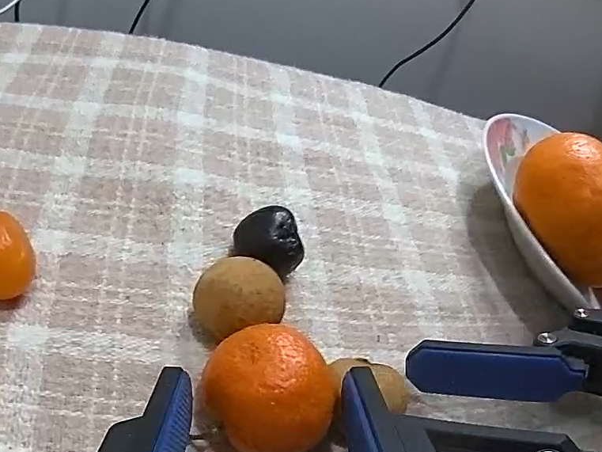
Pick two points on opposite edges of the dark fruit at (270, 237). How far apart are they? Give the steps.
Real span ≈ 2.5 cm
Edge pixels: (240, 222), (304, 254)
Apparent span = √((304 − 240)² + (254 − 222)²) = 72 px
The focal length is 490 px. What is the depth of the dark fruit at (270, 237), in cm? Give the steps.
Depth = focal length × real span / apparent span = 490 × 2.5 / 72 = 17.0 cm
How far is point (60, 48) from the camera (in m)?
0.226
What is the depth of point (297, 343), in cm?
12.1
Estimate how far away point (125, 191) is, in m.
0.178
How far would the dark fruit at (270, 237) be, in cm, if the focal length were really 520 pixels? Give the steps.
Depth = focal length × real span / apparent span = 520 × 2.5 / 72 = 18.1 cm
